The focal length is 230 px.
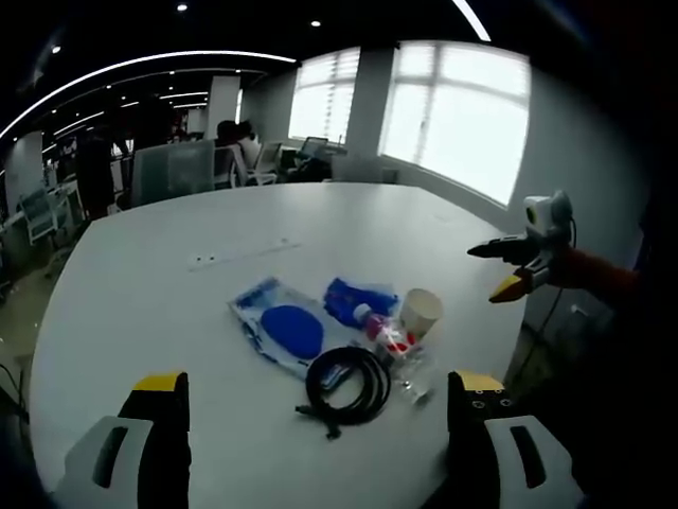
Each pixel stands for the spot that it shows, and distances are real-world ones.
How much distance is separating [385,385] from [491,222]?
227.7 centimetres

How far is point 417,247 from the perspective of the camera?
2.185 ft

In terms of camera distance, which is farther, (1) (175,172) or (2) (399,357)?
(1) (175,172)

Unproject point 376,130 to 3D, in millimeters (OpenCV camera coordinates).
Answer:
(676, -1944, 2668)

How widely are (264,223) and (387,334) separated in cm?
50.8

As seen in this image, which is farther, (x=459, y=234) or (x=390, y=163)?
(x=390, y=163)

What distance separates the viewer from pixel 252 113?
5.248 m

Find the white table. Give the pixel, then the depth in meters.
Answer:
[159, 297], 0.351 meters

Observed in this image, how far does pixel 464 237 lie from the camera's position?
0.842 m

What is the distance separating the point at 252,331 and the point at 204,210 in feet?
1.968

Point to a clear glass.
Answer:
[412, 373]

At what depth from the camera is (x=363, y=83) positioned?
8.152 feet

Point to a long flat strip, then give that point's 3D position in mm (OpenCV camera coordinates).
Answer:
(246, 255), at (-196, -35, 511)

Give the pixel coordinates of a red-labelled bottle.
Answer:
(386, 334)

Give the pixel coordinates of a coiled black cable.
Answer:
[348,384]

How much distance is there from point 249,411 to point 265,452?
0.058 meters

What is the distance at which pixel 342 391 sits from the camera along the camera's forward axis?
0.271m

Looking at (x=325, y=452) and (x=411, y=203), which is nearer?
(x=325, y=452)

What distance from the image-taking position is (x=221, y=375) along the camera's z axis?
261 millimetres

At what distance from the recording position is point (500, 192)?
164.9cm

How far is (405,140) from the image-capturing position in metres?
2.446

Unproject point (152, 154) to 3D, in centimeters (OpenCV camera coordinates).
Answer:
(-88.6, -58.0, 75.3)

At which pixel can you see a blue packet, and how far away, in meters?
(358,298), 0.404 meters
